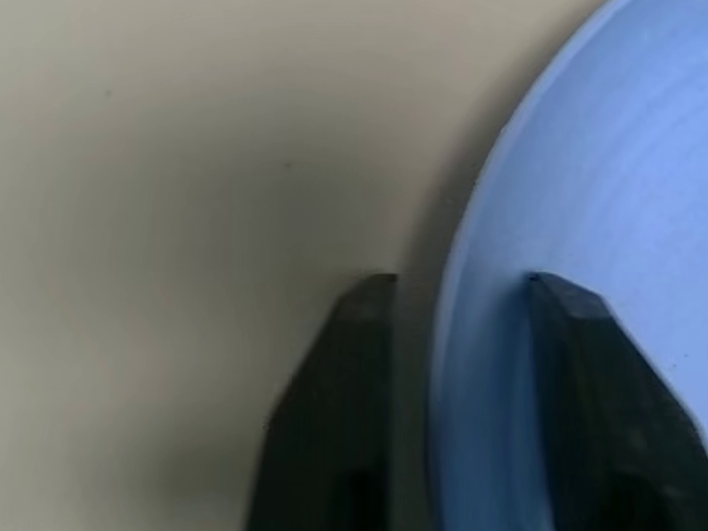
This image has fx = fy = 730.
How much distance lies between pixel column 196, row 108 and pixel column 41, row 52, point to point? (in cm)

Around 3.3 cm.

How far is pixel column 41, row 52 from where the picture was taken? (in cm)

I'd estimate 14.8 cm.

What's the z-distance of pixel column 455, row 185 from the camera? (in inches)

Maybe 5.6 in.

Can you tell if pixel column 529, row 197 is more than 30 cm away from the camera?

no

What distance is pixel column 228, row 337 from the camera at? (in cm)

Maybe 13.7 cm.

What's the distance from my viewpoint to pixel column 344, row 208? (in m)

It's 0.141 m away.

